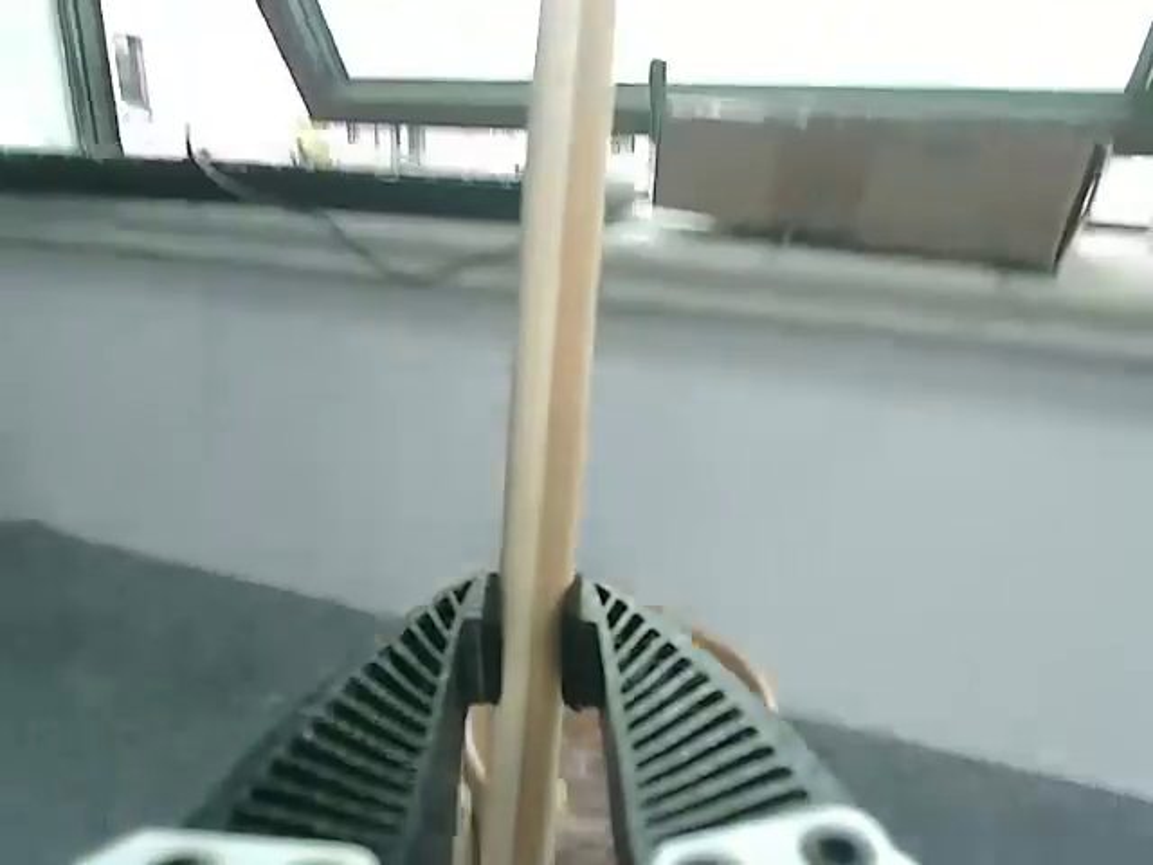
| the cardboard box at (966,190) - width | 54 mm. |
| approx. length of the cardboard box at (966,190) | 180 mm. |
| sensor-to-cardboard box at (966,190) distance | 332 mm. |
